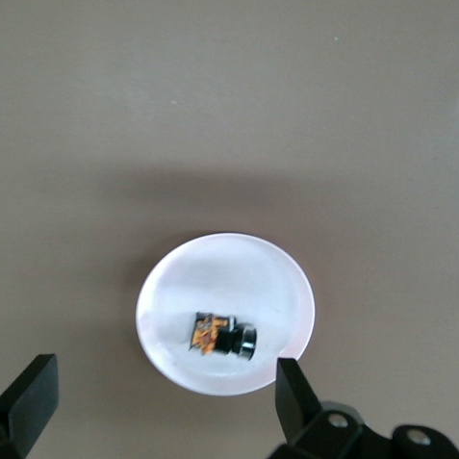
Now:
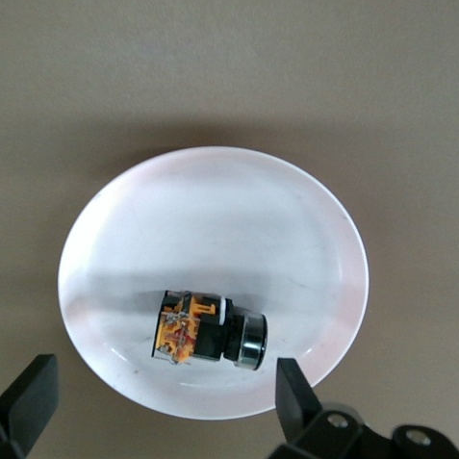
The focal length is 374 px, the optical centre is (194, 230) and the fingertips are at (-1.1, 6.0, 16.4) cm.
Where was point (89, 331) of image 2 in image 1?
[150, 336]
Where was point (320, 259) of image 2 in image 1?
[288, 296]
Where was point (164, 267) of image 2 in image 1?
[197, 297]
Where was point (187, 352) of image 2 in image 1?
[210, 348]
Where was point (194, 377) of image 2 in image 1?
[213, 365]
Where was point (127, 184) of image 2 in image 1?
[180, 251]
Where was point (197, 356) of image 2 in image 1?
[216, 350]
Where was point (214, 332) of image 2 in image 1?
[226, 336]
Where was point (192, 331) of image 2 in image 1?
[214, 335]
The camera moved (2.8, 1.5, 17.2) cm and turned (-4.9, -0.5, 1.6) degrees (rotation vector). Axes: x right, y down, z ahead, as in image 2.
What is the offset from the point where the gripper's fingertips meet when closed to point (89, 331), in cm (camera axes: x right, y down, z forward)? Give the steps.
Same point in image 1: (150, 336)
Lens distortion: small
Without the rotation = (150, 336) rotated by (4.9, 0.5, -1.6) degrees = (157, 303)
Parallax in x = 157 - 89 = 68 px
Pixels from centre = 157 - 194 = -37 px
Depth = (focal length * move right - pixels from centre * move ahead) / parallax = (374 * 2.8 - (-37) * 17.2) / 68 = (1047.2 - (-636.4)) / 68 = 1683.6 / 68 = 24.8 cm
Right of the camera = (x - centre x) * depth / focal length = (89 - 194) * 24.8 / 374 = -7.0 cm
Down from the camera = (y - centre y) * depth / focal length = (331 - 230) * 24.8 / 374 = 6.7 cm
From the fingertips = (right, down, depth) - fingertips = (-7.0, 6.7, 24.8) - (-1.1, 6.0, 16.4) = (-5.9, 0.7, 8.4) cm
If I closed now, would that point be between the fingertips? no
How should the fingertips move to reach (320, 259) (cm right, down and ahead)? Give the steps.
Same point in image 1: (288, 296)
Lens distortion: small
Without the rotation = (288, 296) rotated by (4.9, 0.5, -1.6) degrees = (292, 261)
Parallax in x = 292 - 320 = -28 px
Pixels from centre = 292 - 194 = 98 px
Depth = (focal length * move right - pixels from centre * move ahead) / parallax = (374 * 2.8 - 98 * 17.2) / (-28) = (1047.2 - 1685.6) / (-28) = -638.4 / (-28) = 22.8 cm
Right of the camera = (x - centre x) * depth / focal length = (320 - 194) * 22.8 / 374 = 7.7 cm
Down from the camera = (y - centre y) * depth / focal length = (259 - 230) * 22.8 / 374 = 1.8 cm
From the fingertips = (right, down, depth) - fingertips = (7.7, 1.8, 22.8) - (-1.1, 6.0, 16.4) = (8.8, -4.2, 6.4) cm
If I closed now, would that point be between the fingertips? no
